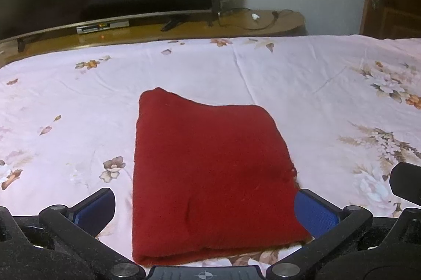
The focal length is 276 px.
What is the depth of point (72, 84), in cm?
63.7
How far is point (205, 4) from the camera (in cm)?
117.7
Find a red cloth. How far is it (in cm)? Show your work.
Position in the image: (209, 176)
Edge pixels: (132, 178), (296, 170)
Apparent span = √((296 - 132)² + (178 - 170)²) = 164 px
Real span ≈ 22.2 cm
Depth = focal length · real span / apparent span = 276 · 22.2 / 164 = 37.4 cm
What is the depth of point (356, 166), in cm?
41.0
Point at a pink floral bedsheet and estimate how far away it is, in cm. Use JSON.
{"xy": [334, 92], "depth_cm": 59.5}
